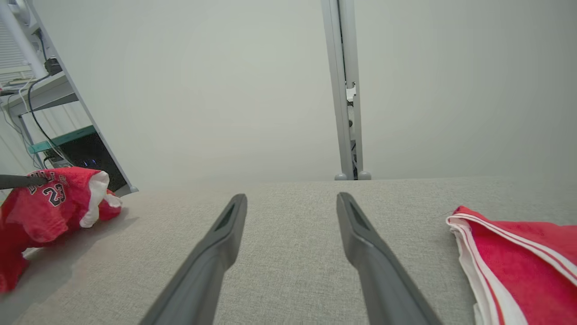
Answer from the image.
Prompt: Point (206,223) and point (171,108): how much farther off is the second one (centimeters)? Just the number.
Response: 40.1

Prompt: Could you figure out which of point (119,256) and point (112,237) is farther away?
Response: point (112,237)

Prompt: Is point (51,67) at less than 50 cm from the camera?
Response: No

Prompt: How far is point (322,179) from point (119,256) (centimeters)? Just the number.
Response: 55.3

Prompt: How far into the scene is point (436,15), counting from the camera (centimeters)? Just the number.
Response: 45.2

Prompt: Point (322,179) — depth (centimeters)? Just the number.
Response: 72.3

